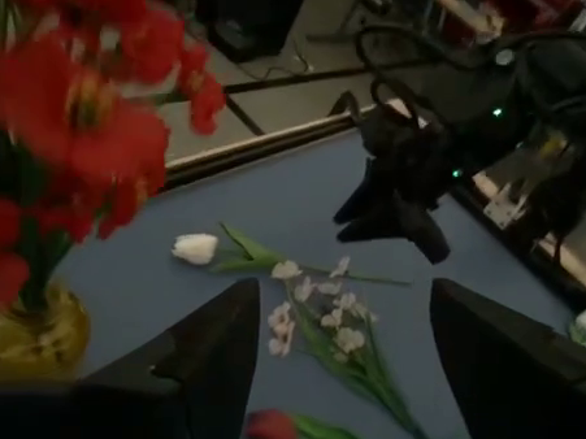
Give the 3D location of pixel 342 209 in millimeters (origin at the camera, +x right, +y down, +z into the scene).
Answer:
(55, -11, 463)

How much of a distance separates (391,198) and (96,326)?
11.56 inches

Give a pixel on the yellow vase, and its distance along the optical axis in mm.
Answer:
(30, 334), 251 mm

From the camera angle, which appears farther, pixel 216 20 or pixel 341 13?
pixel 341 13

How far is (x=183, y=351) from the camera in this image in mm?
69

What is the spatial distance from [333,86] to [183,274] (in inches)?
104.76

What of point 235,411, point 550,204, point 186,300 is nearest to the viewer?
point 235,411

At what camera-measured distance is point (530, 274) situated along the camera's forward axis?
740 millimetres

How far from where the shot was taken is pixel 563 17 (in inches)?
119.92

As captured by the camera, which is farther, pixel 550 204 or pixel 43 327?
pixel 550 204

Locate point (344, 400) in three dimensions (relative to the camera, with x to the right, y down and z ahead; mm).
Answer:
(54, 186, 425)

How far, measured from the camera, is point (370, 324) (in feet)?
1.630

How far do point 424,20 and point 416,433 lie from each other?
344.7 cm

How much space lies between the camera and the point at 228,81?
7.730 feet

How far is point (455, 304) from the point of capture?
0.286 ft

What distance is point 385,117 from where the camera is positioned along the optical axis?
0.387m

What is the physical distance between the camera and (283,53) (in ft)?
9.443

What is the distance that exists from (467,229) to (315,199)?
31.2 cm
